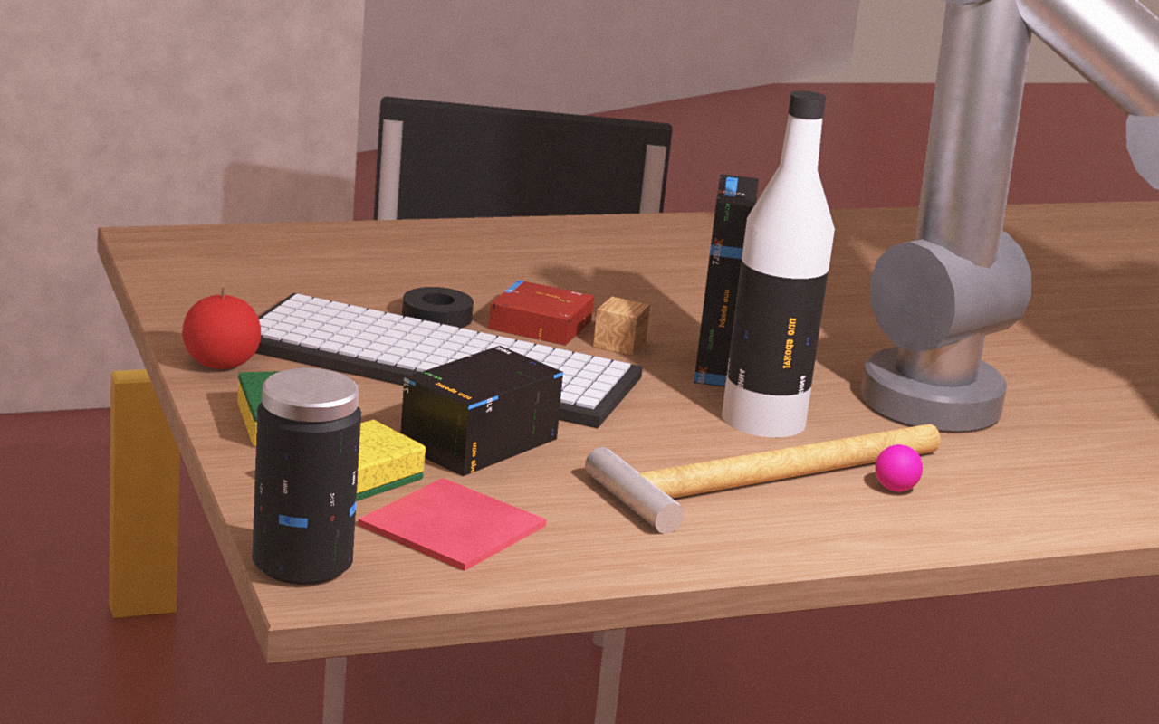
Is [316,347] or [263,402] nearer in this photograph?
[263,402]

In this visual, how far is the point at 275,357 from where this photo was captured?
1.892 m

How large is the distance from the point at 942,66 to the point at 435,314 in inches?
20.97

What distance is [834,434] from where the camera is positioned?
1.848 meters

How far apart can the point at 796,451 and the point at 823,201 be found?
21.7 centimetres

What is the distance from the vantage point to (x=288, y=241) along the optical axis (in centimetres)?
219.1

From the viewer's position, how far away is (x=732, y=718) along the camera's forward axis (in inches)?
122.45

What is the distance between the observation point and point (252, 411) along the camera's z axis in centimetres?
170.9

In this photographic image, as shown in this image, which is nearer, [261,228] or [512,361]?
[512,361]

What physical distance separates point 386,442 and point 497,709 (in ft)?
4.814

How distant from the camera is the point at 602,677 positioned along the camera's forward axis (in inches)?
112.65

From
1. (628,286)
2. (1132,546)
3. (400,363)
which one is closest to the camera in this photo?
(1132,546)

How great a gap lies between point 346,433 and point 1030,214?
51.40 inches

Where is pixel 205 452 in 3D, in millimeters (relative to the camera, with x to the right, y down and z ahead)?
(-306, 74, 1695)

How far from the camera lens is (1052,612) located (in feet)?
11.552

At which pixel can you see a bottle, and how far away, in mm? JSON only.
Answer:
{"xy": [781, 287], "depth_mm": 1777}

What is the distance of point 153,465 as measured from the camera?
10.271 ft

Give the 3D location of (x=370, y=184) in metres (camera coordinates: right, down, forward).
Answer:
(-0.541, -0.462, 5.372)
